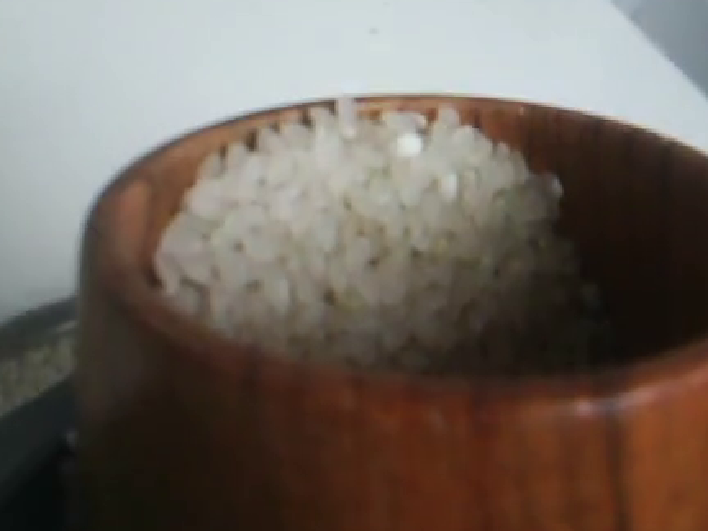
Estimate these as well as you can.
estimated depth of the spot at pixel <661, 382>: 6.1 centimeters
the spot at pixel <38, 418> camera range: 9.2 centimeters
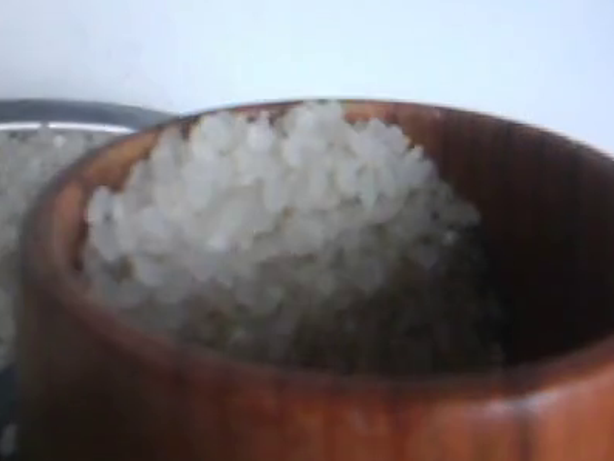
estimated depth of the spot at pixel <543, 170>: 10.7 centimeters
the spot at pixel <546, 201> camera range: 10.7 centimeters
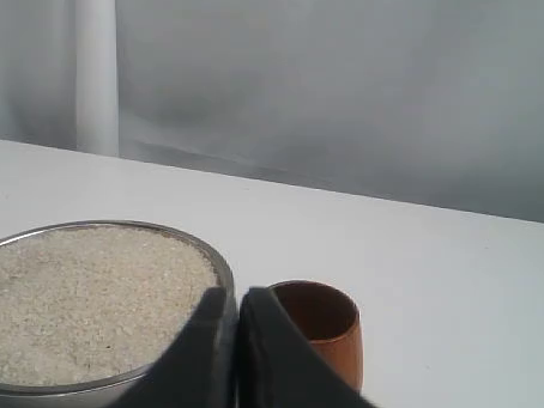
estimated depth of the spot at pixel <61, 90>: 89.2 centimeters
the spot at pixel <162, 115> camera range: 94.3 centimeters
